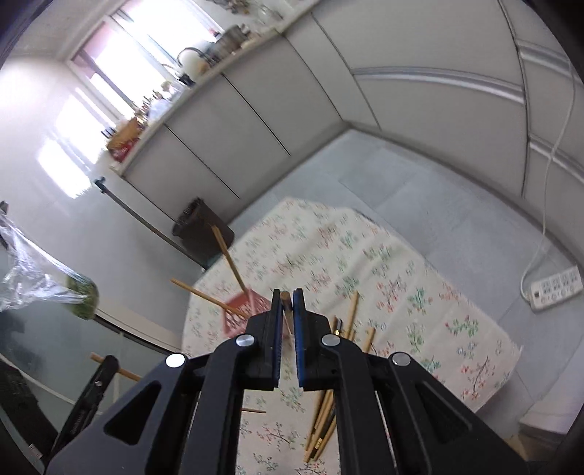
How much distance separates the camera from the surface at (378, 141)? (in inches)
40.6 in

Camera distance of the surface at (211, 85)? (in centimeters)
90.9 cm

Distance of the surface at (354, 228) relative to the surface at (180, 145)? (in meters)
1.060 m

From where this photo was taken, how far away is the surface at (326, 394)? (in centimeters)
28.7 cm

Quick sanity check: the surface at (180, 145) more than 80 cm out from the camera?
yes

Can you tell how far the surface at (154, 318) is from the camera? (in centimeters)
71.9 cm

